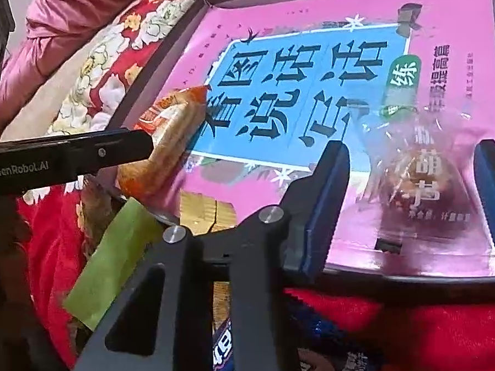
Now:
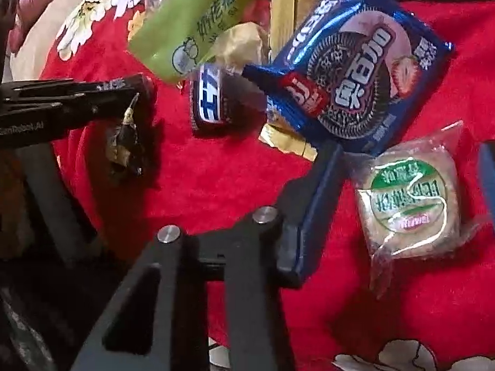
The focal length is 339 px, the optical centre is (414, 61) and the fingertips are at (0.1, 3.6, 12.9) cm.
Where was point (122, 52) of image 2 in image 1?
[75, 238]
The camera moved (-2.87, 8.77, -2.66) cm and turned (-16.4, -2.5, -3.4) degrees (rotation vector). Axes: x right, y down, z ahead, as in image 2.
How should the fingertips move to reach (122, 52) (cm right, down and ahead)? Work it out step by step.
Match in image 1: (75, 238)
Lens distortion: too large to triangulate
Depth by eye ≈ 20.4 cm
Right of the camera ≈ -24.3 cm
Down from the camera ≈ -0.8 cm
Offset = (right, down, depth) - fingertips = (-24.3, -0.8, 20.4) - (0.1, 3.6, 12.9) = (-24.4, -4.4, 7.5) cm
Between the fingers? no
